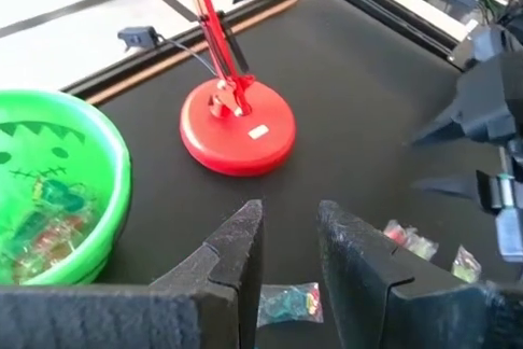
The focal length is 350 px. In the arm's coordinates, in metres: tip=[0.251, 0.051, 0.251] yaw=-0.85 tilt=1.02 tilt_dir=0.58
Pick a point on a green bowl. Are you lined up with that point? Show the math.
Green bowl: at (5, 139)
Going straight down, the gripper lands: below the picture
Error right in the picture ≈ -0.194 m
Error up in the picture ≈ 0.138 m
Picture right, in the arm's axes = (cos(yaw), sin(yaw)) = (cos(-0.85), sin(-0.85)) = (0.660, -0.751)
Picture up, in the arm's axes = (-sin(yaw), cos(yaw)) = (0.751, 0.660)
Move = error right × picture right + error up × picture up = -0.194 × (0.660, -0.751) + 0.138 × (0.751, 0.660) = (-0.024, 0.237) m
New position = tip + move = (0.251, 0.051) + (-0.024, 0.237) = (0.227, 0.288) m
Distance to move = √((-0.024)² + 0.237²) = 0.238 m
Lined up (within 0.02 m)? 0.238 ≥ 0.02, so no
